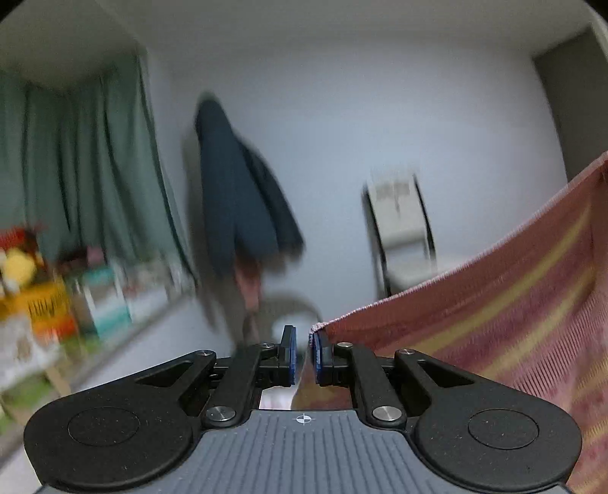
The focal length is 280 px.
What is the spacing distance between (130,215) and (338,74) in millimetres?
1568

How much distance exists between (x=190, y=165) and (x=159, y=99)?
1.593 feet

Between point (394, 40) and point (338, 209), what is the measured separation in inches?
56.14

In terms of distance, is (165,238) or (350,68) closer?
(165,238)

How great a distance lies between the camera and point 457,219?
1824mm

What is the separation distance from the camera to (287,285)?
186.6 cm

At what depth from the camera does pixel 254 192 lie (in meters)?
1.447

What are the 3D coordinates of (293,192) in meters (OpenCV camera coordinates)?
(-0.051, -0.466, 1.750)

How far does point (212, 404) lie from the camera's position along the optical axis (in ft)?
0.215

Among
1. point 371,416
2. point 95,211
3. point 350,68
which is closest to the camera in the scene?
point 371,416

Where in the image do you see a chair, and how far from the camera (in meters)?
[402, 236], 1.734 meters

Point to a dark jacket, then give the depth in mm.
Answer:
(239, 198), 1360 mm

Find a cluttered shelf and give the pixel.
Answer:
[41, 304]

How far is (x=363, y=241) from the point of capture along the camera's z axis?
1830 millimetres

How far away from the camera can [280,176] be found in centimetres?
172.3

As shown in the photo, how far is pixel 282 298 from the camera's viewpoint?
186.8 centimetres

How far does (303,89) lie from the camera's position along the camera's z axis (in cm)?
161.7

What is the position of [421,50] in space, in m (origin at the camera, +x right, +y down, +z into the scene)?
(0.923, -1.655, 1.571)

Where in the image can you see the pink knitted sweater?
(494,319)

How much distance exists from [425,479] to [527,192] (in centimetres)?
269.8

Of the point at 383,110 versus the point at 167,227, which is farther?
the point at 383,110
